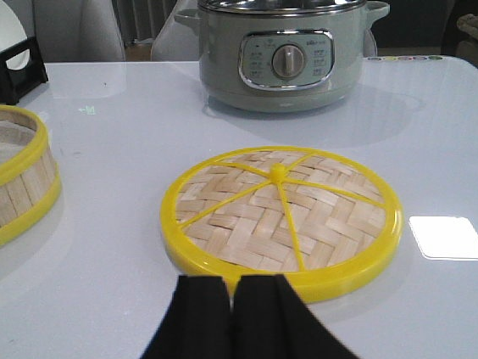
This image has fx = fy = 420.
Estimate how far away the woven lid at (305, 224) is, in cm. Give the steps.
Actual size ≈ 20.9 cm
Edges: (162, 203), (398, 239)
Apparent size = √((398 - 162)² + (239 - 203)²) = 239 px
Depth = focal length × actual size / apparent size = 420 × 20.9 / 239 = 36.7 cm
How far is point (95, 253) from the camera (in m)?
0.368
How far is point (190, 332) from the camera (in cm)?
8.7
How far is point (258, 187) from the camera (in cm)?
37.8
